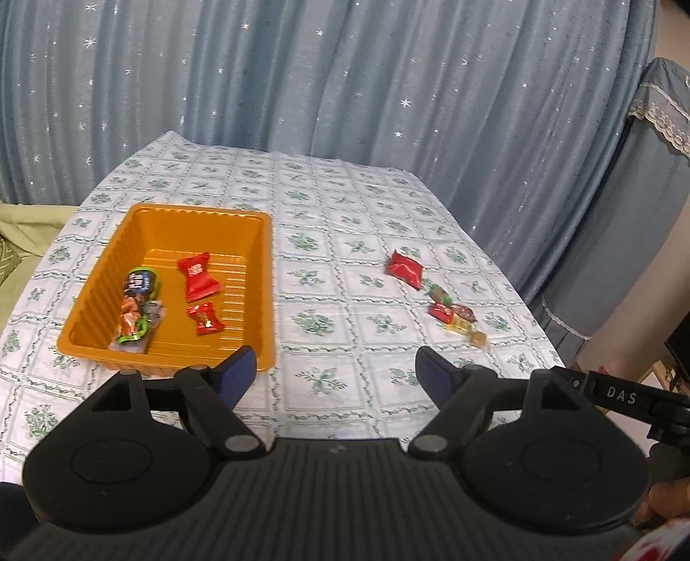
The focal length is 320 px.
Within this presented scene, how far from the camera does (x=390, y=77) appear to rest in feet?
2.720

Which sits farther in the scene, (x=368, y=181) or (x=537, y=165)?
(x=537, y=165)

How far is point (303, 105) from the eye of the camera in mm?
809

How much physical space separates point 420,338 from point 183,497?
413 millimetres

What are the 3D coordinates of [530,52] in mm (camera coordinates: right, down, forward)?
(644, -735, 732)

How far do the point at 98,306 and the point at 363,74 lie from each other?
89.4 centimetres

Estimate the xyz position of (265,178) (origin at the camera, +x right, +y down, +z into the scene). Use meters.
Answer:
(-0.162, -0.215, 0.703)

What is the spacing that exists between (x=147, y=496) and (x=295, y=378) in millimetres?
306

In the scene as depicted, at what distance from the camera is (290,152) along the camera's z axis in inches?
35.11

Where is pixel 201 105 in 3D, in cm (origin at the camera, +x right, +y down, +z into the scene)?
(-39.3, -48.7, 78.6)

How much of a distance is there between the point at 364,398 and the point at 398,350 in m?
0.090

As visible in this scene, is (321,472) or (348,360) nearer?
(321,472)

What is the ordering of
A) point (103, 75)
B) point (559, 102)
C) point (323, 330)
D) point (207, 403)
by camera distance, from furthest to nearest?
point (559, 102)
point (103, 75)
point (323, 330)
point (207, 403)

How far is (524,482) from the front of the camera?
0.042 metres

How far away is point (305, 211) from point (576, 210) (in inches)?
49.97

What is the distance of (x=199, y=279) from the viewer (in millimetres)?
384

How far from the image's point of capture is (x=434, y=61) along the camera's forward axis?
0.771m

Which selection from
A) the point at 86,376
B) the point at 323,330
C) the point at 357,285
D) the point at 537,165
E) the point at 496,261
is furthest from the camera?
the point at 496,261

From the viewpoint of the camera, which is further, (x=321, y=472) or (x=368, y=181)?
(x=368, y=181)

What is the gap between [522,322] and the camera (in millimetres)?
500

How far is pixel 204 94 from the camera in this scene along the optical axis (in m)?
0.766

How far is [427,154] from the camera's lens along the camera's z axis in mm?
1041

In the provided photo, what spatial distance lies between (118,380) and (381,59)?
3.300 feet
